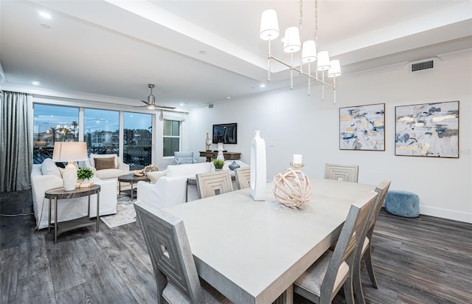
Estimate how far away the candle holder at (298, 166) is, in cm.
169.6
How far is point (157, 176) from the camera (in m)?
3.600
